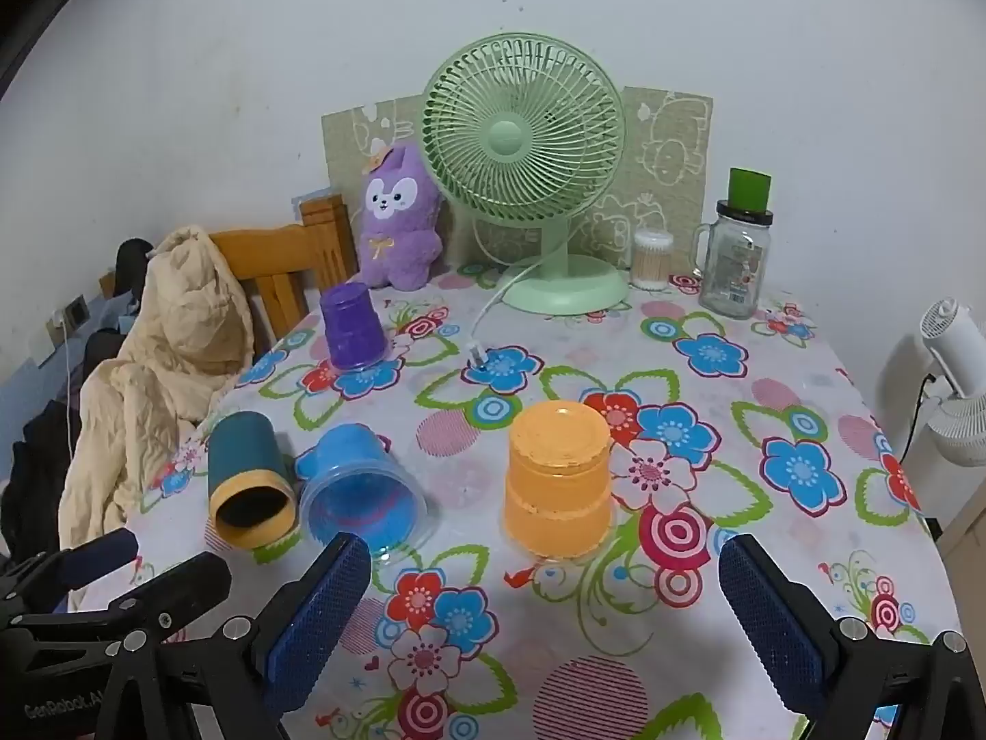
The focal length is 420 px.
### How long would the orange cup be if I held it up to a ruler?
92 millimeters

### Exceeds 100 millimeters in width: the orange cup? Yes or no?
no

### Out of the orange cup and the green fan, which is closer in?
the orange cup

